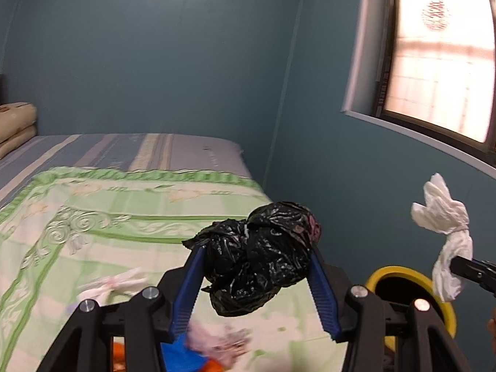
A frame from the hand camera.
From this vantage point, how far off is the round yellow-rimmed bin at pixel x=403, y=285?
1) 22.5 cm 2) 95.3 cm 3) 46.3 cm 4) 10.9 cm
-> 3
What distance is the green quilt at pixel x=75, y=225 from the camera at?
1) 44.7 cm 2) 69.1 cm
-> 1
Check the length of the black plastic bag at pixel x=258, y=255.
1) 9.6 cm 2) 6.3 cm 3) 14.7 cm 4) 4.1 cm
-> 2
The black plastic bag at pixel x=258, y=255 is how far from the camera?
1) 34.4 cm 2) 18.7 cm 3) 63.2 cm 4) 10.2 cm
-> 4
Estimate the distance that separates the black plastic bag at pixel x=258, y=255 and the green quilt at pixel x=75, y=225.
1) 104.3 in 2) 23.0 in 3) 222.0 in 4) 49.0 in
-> 2
